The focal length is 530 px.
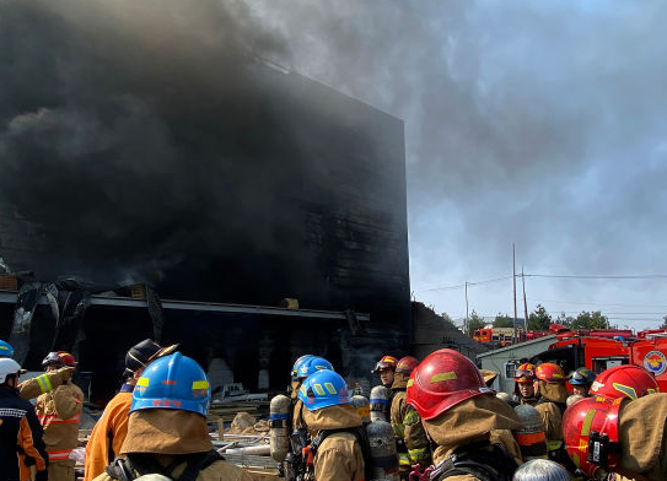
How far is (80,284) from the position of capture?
13.8m

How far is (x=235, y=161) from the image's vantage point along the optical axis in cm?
1955

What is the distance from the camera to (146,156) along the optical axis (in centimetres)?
1722

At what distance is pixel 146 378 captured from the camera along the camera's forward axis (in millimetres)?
1790

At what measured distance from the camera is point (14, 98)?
1599cm

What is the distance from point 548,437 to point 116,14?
18158mm

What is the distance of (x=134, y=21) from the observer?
17984mm

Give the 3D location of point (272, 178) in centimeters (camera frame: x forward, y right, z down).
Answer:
(2035, -218, -223)

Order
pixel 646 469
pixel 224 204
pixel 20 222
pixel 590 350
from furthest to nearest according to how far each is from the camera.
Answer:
pixel 224 204
pixel 20 222
pixel 590 350
pixel 646 469

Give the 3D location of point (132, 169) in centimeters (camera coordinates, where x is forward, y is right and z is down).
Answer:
(1711, -604, -208)

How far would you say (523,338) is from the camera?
79.8 feet

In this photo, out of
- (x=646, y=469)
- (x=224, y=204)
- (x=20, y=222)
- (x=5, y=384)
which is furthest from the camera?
(x=224, y=204)

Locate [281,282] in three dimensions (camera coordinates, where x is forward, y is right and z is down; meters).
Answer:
(20.11, -1.83, 1.64)

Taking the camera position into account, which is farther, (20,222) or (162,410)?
(20,222)

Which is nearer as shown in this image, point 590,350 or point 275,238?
point 590,350

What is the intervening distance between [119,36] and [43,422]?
15.6 metres

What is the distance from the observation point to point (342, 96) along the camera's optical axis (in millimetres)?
23832

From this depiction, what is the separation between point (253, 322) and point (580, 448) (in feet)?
54.8

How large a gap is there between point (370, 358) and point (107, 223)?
34.1ft

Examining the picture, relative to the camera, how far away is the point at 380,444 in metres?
2.97

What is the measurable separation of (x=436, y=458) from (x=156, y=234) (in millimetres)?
17031

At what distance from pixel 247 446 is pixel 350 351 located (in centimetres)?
1340

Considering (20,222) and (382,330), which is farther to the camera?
(382,330)
